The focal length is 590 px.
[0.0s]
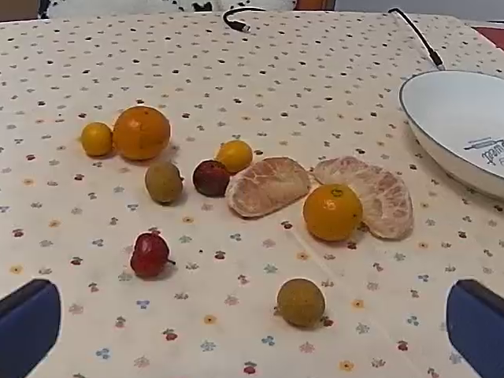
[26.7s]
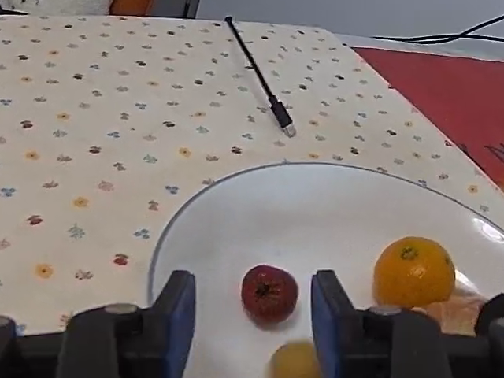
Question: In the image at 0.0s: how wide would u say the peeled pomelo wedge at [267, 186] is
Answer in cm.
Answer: 3.8

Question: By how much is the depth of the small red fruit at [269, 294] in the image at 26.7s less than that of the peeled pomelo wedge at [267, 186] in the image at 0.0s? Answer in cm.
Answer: 17.3

